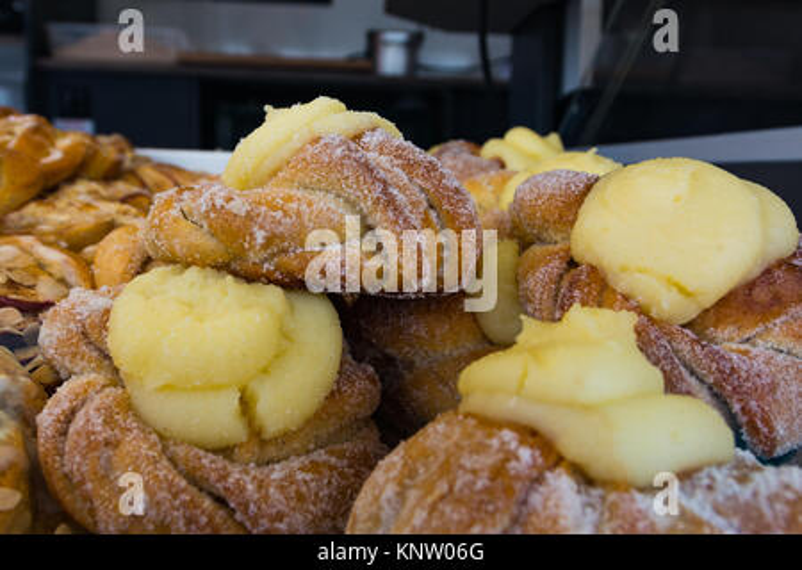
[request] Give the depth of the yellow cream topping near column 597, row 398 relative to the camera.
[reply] around 0.310 m
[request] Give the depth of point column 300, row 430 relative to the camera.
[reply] around 0.365 m
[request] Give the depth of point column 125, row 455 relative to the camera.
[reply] around 0.342 m
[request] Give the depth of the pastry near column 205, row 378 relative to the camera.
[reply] around 0.345 m
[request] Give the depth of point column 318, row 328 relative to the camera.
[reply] around 0.368 m
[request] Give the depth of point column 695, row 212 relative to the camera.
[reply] around 0.367 m
